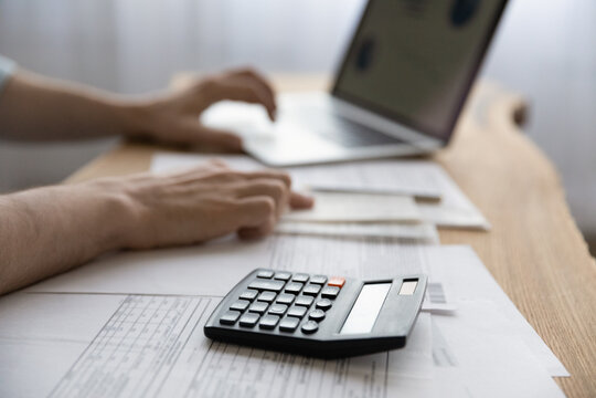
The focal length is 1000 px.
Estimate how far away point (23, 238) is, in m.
0.686
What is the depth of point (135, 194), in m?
0.771
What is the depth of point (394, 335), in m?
0.595
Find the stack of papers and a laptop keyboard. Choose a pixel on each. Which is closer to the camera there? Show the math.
Stack of papers: at (363, 199), depth ≈ 86.2 cm
Laptop keyboard: at (347, 132), depth ≈ 108.7 cm
Comparison: 86.2 < 108.7
Closer: stack of papers
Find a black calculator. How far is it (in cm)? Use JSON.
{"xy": [317, 313], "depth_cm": 62.8}
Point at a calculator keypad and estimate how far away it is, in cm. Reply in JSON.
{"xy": [284, 302], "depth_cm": 64.3}
